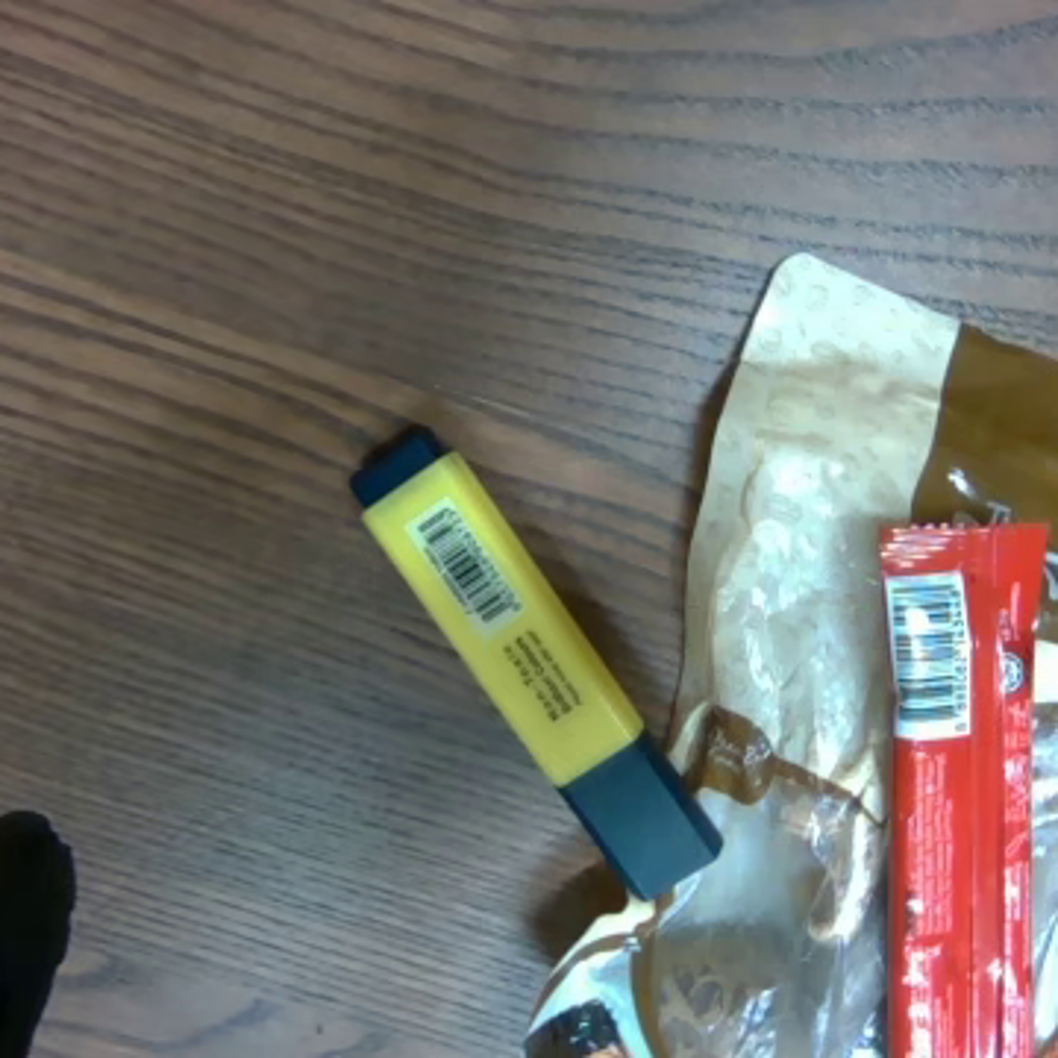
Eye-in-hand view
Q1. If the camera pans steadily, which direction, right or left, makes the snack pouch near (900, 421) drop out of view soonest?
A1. Left

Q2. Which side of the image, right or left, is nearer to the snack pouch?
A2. Right

